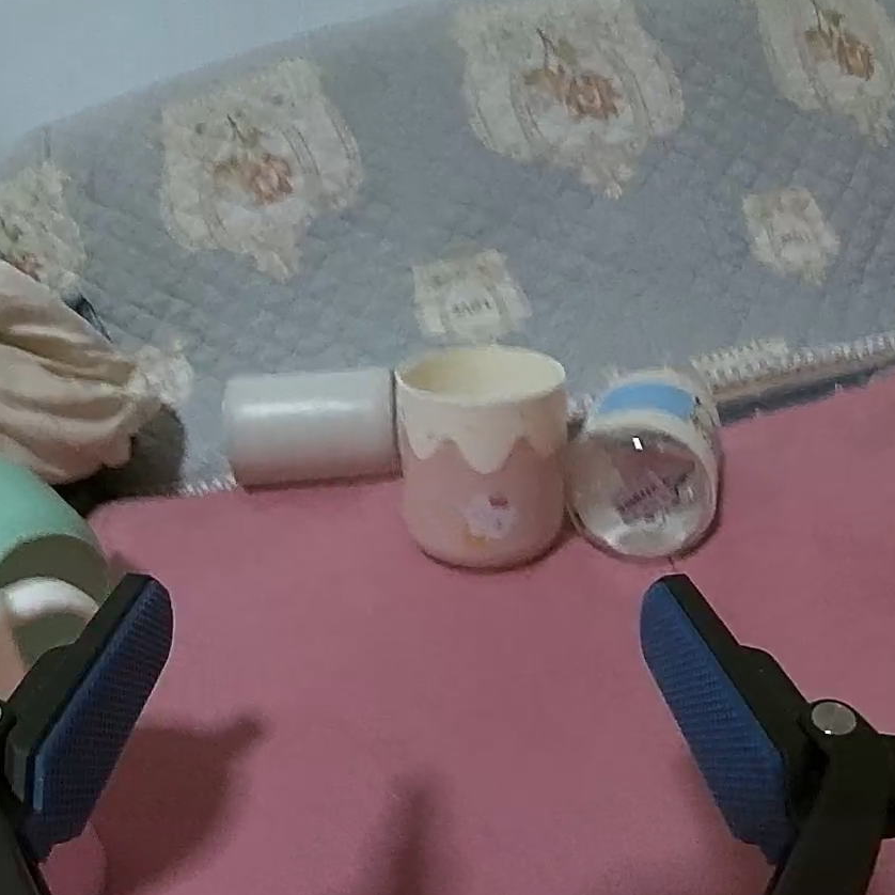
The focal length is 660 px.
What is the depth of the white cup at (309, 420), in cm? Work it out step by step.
Real size ≈ 7.4 cm
Endpoints: (306, 371), (313, 483)
Apparent size = √((313 − 306)² + (483 − 371)²) = 112 px
Depth = focal length × real size ÷ apparent size = 660 × 7.4 ÷ 112 = 43.6 cm
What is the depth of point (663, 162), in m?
0.504
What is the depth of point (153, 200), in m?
0.571
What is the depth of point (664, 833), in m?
0.155
